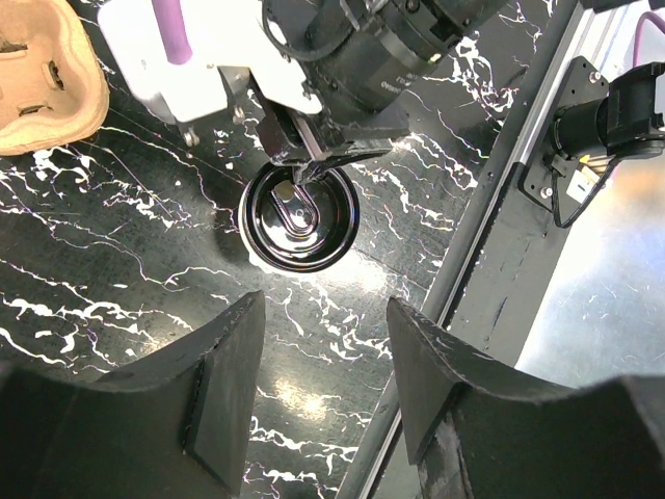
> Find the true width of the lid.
0.089 metres
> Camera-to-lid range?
0.312 metres
